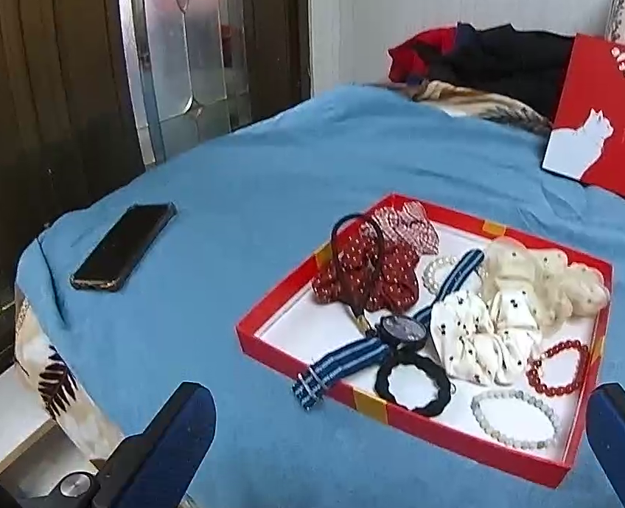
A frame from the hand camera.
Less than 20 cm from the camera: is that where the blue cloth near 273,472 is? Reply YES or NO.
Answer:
NO
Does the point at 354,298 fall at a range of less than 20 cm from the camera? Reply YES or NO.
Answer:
NO
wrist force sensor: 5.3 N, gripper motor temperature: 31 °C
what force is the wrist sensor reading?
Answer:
5.3 N
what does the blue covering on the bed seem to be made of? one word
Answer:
fabric
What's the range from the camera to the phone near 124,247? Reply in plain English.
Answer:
About 50.8 cm.
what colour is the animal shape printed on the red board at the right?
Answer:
white
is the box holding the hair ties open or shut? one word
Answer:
open
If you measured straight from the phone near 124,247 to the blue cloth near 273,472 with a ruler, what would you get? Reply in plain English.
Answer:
It's about 33.4 cm.
